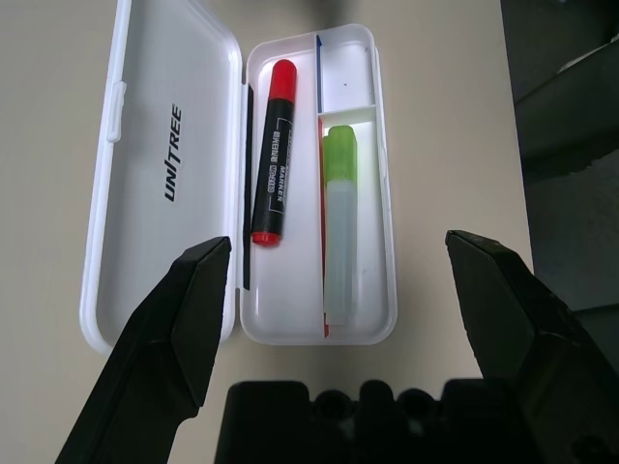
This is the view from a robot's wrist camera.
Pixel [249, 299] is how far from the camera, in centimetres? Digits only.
21.9
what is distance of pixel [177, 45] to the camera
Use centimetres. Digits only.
20.6
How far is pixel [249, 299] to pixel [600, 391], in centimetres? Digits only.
17.5
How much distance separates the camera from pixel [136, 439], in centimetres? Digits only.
7.0
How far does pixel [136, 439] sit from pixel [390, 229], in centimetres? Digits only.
16.5
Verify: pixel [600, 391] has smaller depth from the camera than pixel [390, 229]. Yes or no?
yes
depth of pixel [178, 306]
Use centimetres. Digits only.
8.4
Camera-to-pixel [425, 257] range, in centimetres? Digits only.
20.6
